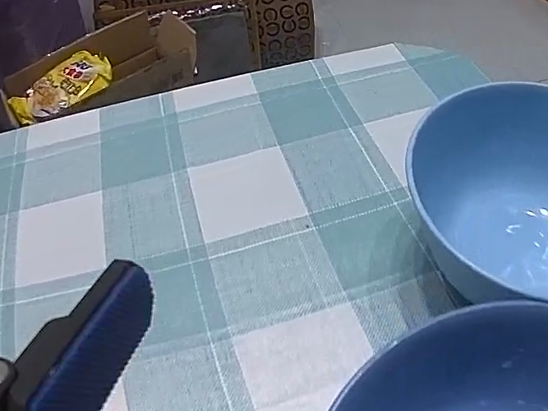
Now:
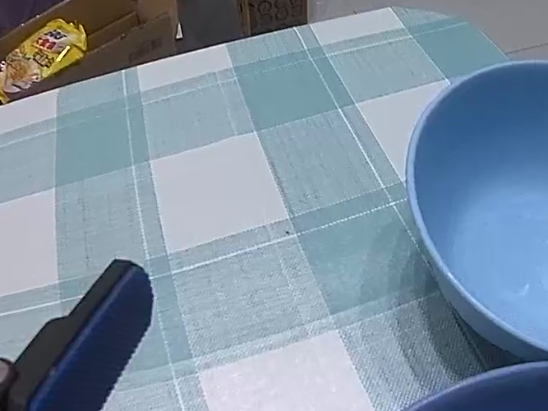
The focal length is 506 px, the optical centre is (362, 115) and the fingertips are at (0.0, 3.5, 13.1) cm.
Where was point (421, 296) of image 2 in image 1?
[419, 275]
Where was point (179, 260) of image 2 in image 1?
[215, 248]
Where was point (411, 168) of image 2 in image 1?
[409, 169]
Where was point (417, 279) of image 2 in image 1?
[416, 262]
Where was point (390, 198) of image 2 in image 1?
[393, 199]
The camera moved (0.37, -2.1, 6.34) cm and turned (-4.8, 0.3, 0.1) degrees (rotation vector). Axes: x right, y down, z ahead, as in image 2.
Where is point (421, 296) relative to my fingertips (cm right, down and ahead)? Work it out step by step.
Same point in image 1: (419, 275)
Lens distortion: small
Corrected for the turn = (419, 275) rotated by (4.8, -0.3, -0.1) degrees = (415, 229)
Disparity in y = 229 − 296 = -67 px
Pixels from centre = 229 − 115 = 114 px
Depth = (focal length × move down − pixels from centre × move ahead) / disparity = (506 × (-2.1) − 114 × 6.34) / (-67) = (-1062.6 − 722.76) / (-67) = -1785.36 / (-67) = 26.6 cm
Right of the camera ≈ 3.2 cm
Down from the camera ≈ 10.0 cm
Offset = (right, down, depth) − fingertips = (3.2, 10.0, 26.6) − (0.0, 3.5, 13.1) = (3.2, 6.5, 13.5) cm
Would closing now pinch that exact spot? no
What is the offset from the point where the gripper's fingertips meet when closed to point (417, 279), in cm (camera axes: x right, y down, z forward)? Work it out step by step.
Same point in image 1: (416, 262)
Lens distortion: small
Corrected for the turn = (416, 262) rotated by (4.8, -0.3, -0.1) degrees = (412, 217)
Disparity in y = 217 − 279 = -62 px
Pixels from centre = 217 − 115 = 102 px
Depth = (focal length × move down − pixels from centre × move ahead) / disparity = (506 × (-2.1) − 102 × 6.34) / (-62) = (-1062.6 − 646.68) / (-62) = -1709.28 / (-62) = 27.6 cm
Right of the camera ≈ 3.1 cm
Down from the camera ≈ 9.3 cm
Offset = (right, down, depth) − fingertips = (3.1, 9.3, 27.6) − (0.0, 3.5, 13.1) = (3.1, 5.8, 14.5) cm
Would closing now pinch that exact spot? no
